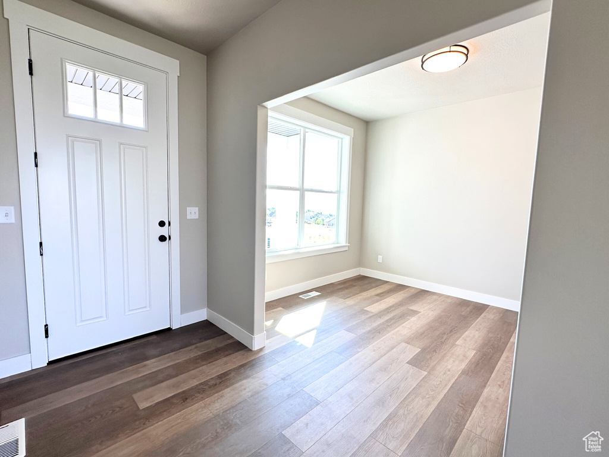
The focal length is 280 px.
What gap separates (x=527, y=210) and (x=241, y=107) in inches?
142

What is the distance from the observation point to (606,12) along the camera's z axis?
0.98m

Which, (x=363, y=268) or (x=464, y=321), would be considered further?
(x=363, y=268)

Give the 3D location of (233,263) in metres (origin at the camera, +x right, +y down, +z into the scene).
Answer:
(-0.69, 0.34, 2.69)

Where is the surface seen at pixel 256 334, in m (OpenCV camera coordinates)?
(-0.44, 0.95, 2.49)

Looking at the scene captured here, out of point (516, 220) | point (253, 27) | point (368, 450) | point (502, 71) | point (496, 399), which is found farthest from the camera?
point (516, 220)

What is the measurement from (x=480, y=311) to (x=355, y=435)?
2726mm

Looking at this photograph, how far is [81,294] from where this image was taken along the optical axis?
7.58ft

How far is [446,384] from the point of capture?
2064 mm

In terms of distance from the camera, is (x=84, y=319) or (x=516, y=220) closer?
(x=84, y=319)

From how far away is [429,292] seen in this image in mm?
4219

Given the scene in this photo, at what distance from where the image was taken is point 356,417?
5.66 ft

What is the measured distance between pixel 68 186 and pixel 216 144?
127cm

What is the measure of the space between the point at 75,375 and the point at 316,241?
127 inches

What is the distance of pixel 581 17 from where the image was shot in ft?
3.36

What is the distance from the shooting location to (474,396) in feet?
6.37

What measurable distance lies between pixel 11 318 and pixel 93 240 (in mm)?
737

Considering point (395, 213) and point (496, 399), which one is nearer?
point (496, 399)

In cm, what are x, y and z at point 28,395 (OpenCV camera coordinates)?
(-184, 111, 185)

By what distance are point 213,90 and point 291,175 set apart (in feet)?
4.97

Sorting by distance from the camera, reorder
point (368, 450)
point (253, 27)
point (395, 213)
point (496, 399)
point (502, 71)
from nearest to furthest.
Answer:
point (368, 450), point (496, 399), point (253, 27), point (502, 71), point (395, 213)

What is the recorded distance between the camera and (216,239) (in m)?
2.91

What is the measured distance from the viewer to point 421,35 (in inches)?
54.7
